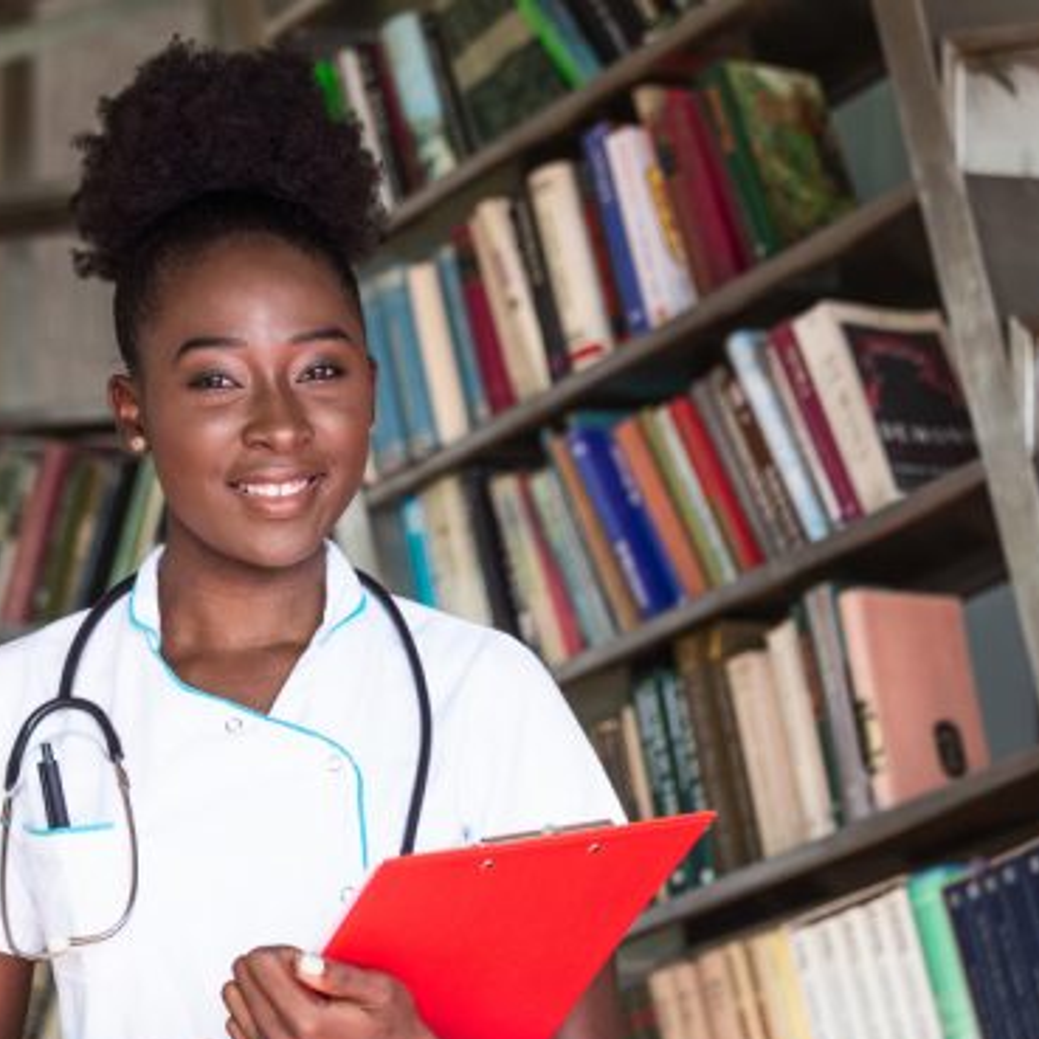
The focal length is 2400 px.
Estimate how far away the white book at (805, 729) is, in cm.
238.3
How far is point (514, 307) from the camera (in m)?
2.721
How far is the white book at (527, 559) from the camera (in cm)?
271.7
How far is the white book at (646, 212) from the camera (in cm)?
258.0
